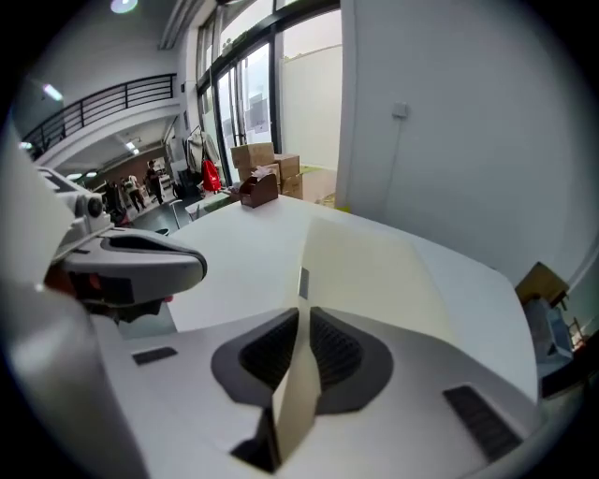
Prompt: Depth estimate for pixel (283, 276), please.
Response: About 0.296 m.

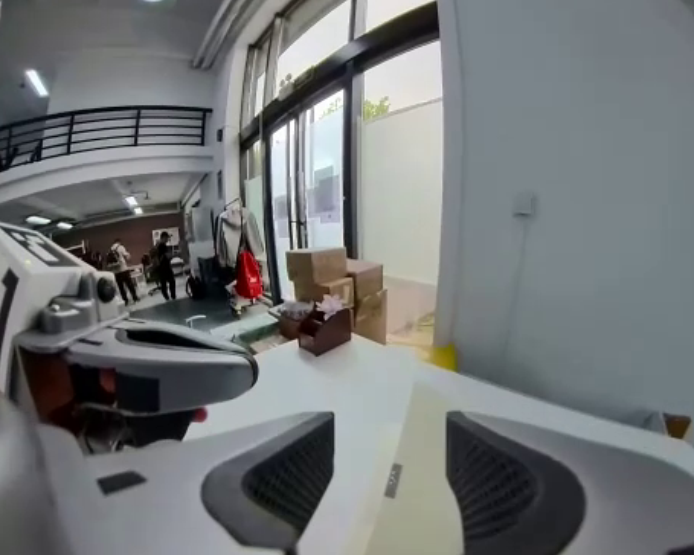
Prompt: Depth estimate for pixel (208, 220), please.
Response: About 4.481 m.

